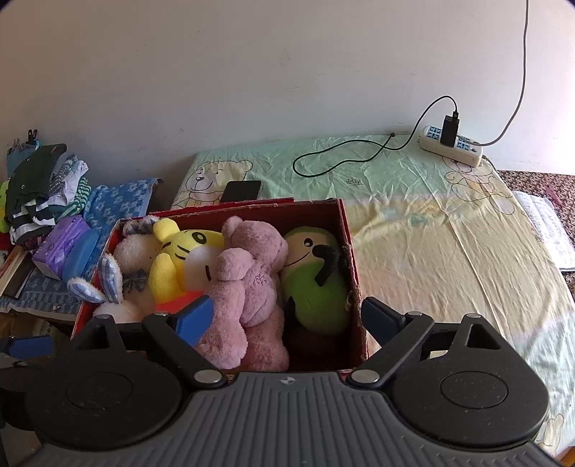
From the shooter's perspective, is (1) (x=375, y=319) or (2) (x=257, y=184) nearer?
(1) (x=375, y=319)

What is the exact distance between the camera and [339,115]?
2.002ft

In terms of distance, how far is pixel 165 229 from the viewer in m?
0.272

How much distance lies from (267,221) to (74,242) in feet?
1.584

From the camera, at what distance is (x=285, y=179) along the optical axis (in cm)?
54.2

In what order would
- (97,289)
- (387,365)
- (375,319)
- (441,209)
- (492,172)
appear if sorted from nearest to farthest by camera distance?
(387,365), (375,319), (97,289), (441,209), (492,172)

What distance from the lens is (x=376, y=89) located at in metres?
0.556

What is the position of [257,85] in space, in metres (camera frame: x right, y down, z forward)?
(-0.072, -0.341, 0.551)

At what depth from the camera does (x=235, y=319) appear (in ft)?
0.627

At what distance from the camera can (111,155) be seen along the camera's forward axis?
2.137ft

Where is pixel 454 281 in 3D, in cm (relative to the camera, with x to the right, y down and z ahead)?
(24.4, 7.3, 33.8)

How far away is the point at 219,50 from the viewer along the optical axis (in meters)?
0.481

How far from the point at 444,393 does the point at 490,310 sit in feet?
1.202

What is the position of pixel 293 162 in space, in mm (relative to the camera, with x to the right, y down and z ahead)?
(10, -155, 580)

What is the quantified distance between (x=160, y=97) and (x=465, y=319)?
2.325 ft

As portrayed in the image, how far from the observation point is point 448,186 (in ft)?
1.583

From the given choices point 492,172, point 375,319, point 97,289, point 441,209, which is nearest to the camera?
point 375,319

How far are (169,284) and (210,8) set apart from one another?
558 millimetres

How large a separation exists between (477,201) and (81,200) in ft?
3.117

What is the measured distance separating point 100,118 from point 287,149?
21.22 inches

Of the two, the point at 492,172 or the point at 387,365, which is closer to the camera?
the point at 387,365

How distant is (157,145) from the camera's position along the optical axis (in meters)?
0.647

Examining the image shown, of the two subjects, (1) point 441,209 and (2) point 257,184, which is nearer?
(1) point 441,209
